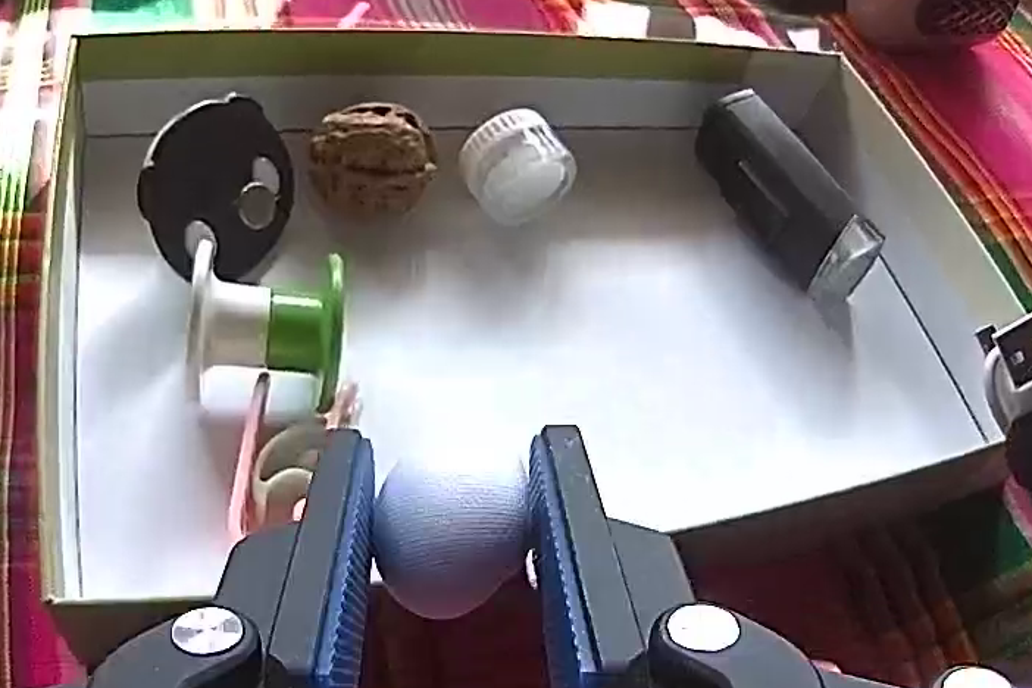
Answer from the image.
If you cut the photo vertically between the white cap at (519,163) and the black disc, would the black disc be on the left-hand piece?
Yes.

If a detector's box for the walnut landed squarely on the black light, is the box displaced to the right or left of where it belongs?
Right.

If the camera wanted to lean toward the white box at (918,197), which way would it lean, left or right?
Right.

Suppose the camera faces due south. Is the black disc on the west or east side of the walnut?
East.

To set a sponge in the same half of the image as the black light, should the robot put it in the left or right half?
Right.

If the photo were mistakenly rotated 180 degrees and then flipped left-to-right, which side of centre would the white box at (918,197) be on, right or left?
Right.

